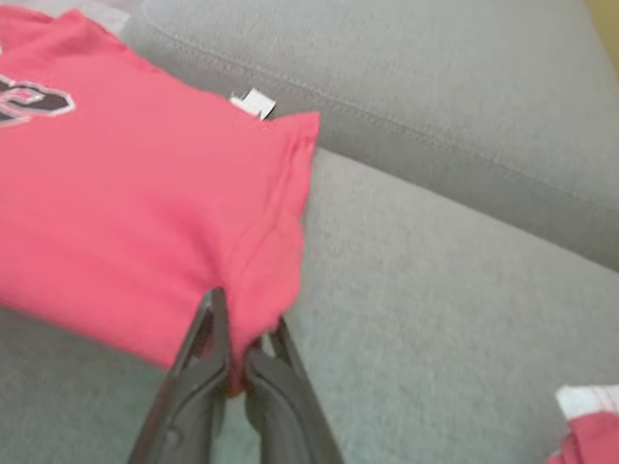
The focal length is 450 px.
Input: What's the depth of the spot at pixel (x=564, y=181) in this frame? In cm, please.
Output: About 43.5 cm from the camera.
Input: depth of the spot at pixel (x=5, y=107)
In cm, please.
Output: The spot at pixel (x=5, y=107) sits about 19.5 cm away.
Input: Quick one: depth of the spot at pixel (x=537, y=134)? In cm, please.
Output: Around 44.5 cm.
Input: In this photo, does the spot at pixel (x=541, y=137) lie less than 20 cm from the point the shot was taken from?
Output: No.
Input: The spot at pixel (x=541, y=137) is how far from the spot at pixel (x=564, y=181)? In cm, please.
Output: Straight line: 4.4 cm.
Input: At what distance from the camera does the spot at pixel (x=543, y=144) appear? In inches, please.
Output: Depth: 17.4 in.
